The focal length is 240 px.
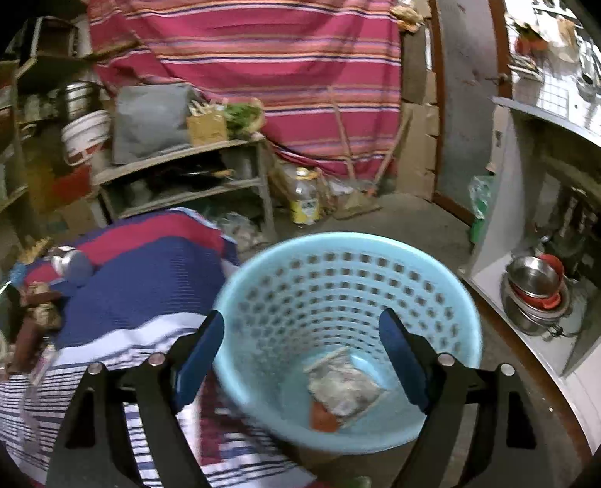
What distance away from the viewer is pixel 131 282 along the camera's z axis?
0.840 ft

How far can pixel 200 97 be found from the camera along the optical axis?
35.34 inches

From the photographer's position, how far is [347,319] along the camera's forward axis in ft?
1.182

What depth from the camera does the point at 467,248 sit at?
3.526 ft

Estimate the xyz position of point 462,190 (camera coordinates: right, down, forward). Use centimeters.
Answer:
(104.0, -34.9, 124.5)

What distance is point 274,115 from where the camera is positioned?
119.5 cm

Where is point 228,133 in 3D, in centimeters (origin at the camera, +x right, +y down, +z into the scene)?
(-29.6, -45.8, 87.5)

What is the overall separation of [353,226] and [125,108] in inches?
52.12

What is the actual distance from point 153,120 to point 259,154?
49.8cm

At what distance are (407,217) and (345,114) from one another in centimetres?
74.9

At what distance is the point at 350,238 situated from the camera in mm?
297

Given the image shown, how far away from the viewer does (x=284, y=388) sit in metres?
0.329

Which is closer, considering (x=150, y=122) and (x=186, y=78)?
(x=150, y=122)

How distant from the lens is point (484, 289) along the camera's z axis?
2.118 feet

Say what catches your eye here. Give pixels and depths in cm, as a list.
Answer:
- yellow-capped oil bottle [305, 202]: 122.5 cm
- orange wrapper [323, 416]: 29.5 cm
- light blue basket [338, 260]: 31.1 cm
- grey snack bag [344, 387]: 32.4 cm

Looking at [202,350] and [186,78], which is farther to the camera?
[186,78]

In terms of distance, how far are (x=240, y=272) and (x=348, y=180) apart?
1345 mm

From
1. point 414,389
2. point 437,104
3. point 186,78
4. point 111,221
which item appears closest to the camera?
point 414,389
